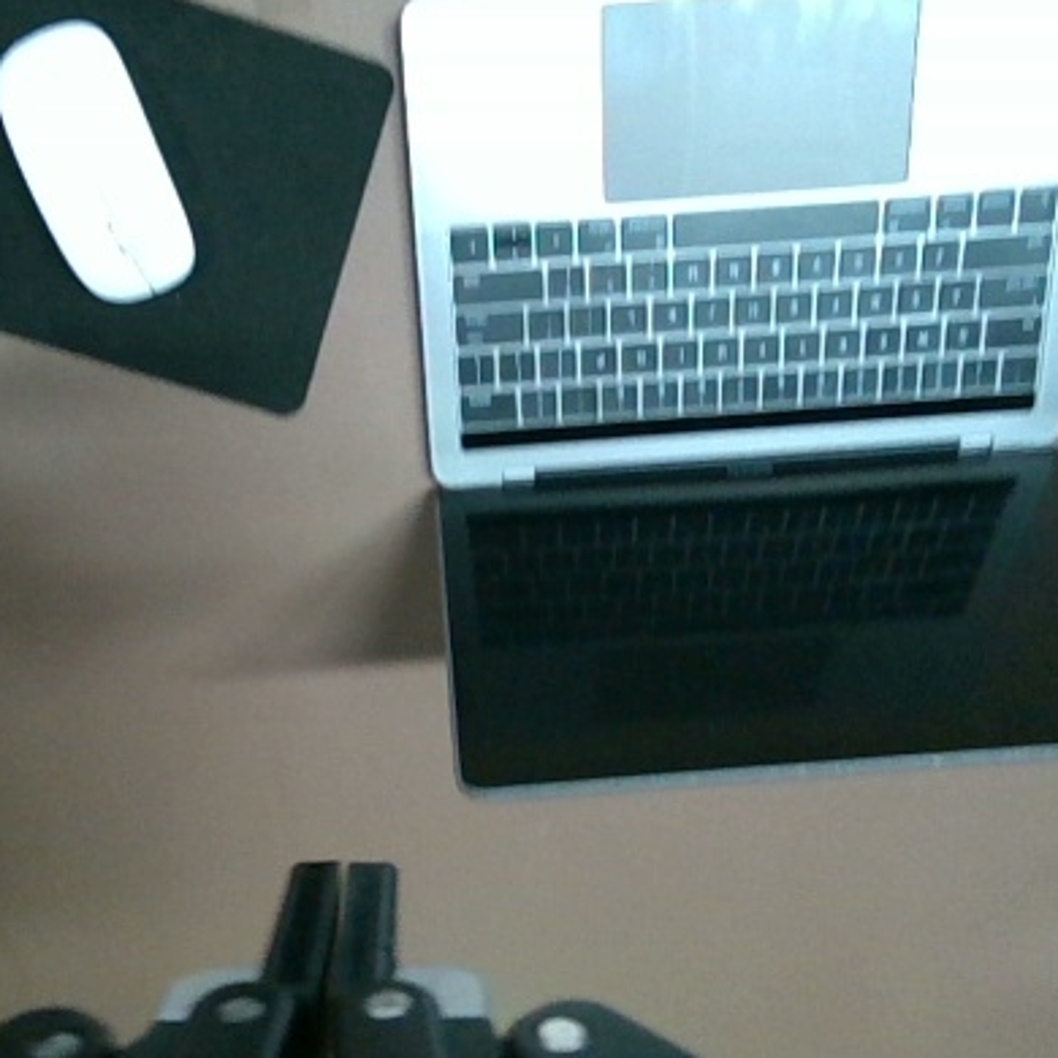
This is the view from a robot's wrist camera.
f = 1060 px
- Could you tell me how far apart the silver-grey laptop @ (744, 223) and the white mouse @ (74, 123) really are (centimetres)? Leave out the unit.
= 29.0
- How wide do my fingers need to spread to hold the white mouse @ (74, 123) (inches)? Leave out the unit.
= 2.2
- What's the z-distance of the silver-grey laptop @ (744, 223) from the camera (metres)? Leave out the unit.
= 0.464
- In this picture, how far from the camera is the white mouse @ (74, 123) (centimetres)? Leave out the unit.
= 43.2
